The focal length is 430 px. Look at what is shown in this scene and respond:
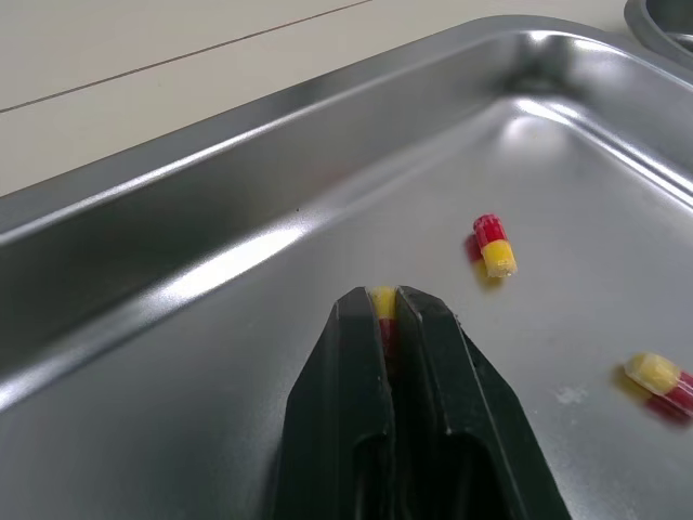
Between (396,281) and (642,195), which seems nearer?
(396,281)

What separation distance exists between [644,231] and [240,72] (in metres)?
0.15

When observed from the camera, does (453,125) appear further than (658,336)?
Yes

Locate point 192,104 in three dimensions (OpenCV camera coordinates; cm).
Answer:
(-5.3, -5.3, 14.4)

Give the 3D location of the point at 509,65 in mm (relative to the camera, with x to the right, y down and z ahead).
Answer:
(57, -69, 150)

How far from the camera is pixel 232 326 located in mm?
99

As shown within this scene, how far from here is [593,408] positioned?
96mm

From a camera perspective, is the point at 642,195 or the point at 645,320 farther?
the point at 642,195

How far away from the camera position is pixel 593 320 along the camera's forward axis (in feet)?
0.36

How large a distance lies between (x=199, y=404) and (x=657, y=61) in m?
0.18

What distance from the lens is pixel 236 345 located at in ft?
0.32

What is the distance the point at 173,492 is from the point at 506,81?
157mm

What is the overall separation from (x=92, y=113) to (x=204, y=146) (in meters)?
0.07

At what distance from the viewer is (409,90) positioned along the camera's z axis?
0.13m

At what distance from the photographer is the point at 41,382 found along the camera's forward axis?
0.283 ft

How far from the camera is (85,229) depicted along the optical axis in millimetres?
86

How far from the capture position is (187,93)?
0.483ft

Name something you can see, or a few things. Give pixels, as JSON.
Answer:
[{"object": "red-yellow capsule", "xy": [381, 298]}]
